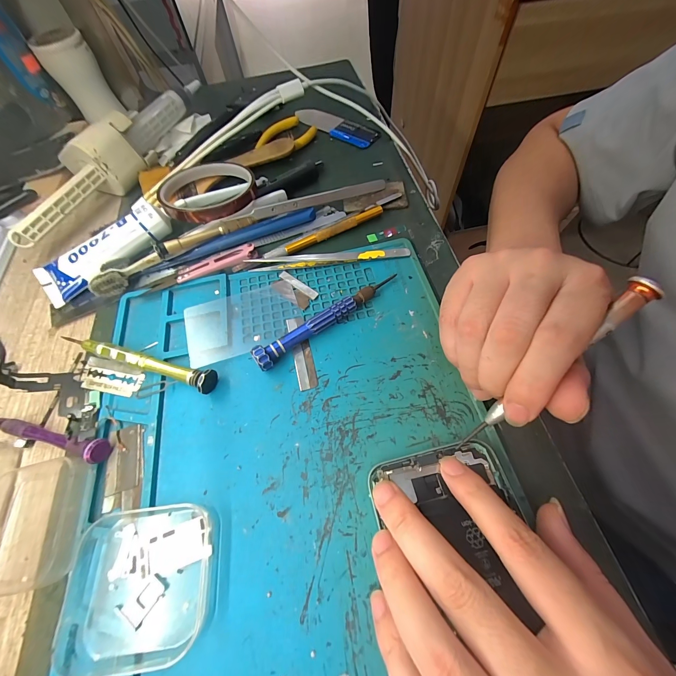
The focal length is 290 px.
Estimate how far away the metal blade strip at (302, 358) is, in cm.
20.6
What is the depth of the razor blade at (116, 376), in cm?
20.2
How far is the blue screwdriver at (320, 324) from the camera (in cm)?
20.9
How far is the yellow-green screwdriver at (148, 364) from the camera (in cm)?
20.3
